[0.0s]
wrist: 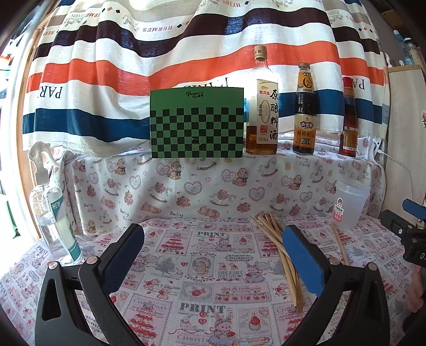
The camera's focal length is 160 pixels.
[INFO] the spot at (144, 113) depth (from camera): 34.3 centimetres
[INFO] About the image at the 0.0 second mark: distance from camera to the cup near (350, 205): 25.8 centimetres
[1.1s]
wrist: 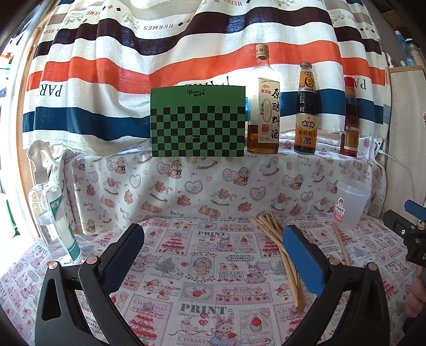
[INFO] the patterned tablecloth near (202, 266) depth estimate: 21.8 centimetres
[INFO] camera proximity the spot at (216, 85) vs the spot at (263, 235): The spot at (216, 85)
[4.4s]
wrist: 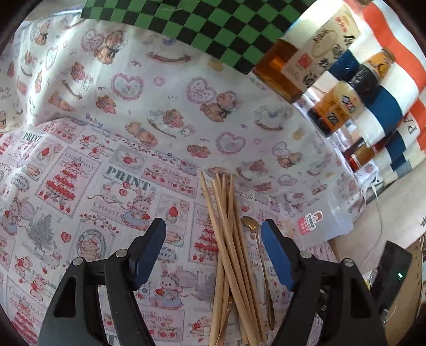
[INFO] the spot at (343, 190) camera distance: 28.5 centimetres
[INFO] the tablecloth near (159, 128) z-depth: 17.3 centimetres
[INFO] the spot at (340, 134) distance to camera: 31.9 centimetres
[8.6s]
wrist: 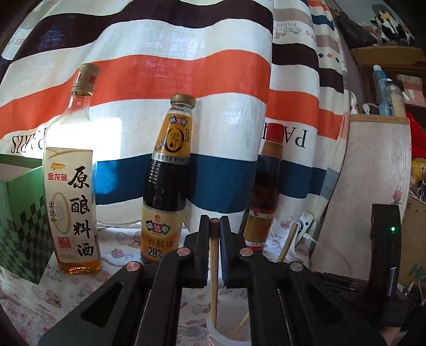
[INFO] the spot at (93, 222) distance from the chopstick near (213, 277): 14.4 centimetres
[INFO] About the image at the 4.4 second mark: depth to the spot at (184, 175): 21.2 centimetres
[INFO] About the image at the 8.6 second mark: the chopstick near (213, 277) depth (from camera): 12.7 centimetres
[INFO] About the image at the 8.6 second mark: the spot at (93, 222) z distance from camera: 14.6 centimetres
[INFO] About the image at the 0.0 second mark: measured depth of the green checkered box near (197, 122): 27.5 centimetres
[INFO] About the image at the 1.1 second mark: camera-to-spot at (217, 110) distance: 26.5 centimetres
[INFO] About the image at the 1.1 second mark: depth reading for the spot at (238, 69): 32.4 centimetres
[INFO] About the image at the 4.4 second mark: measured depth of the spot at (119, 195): 14.7 centimetres
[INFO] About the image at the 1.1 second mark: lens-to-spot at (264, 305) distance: 14.5 centimetres
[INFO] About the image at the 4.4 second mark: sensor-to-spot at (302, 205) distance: 31.6 centimetres
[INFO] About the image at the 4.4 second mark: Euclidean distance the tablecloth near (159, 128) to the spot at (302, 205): 31.7 centimetres
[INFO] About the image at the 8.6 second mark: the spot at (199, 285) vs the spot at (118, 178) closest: The spot at (199, 285)
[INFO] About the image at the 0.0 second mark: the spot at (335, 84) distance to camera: 26.0 centimetres
